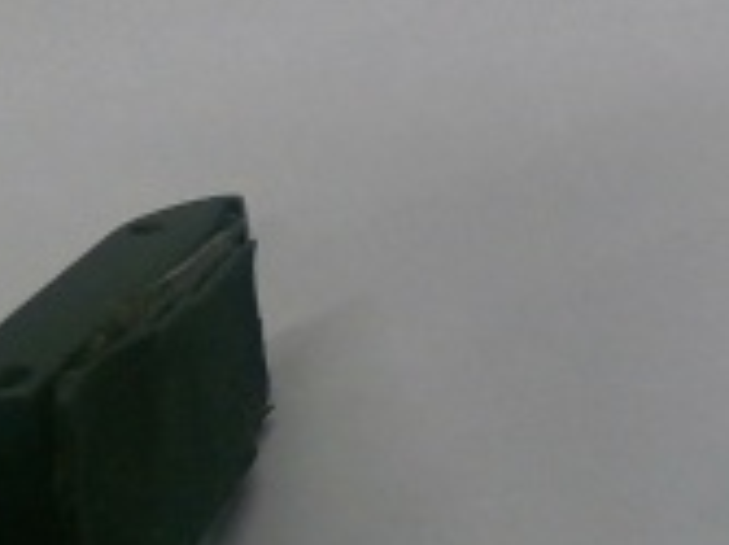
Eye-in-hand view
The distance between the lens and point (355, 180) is 123mm.
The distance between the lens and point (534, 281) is 110mm.
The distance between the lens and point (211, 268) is 86mm.
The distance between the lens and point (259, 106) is 133mm.
